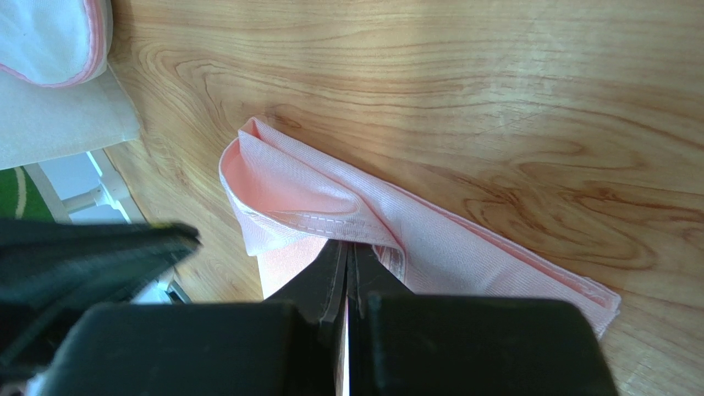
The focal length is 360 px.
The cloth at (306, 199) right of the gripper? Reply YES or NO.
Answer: NO
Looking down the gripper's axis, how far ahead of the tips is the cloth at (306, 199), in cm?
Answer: It's 0.9 centimetres.
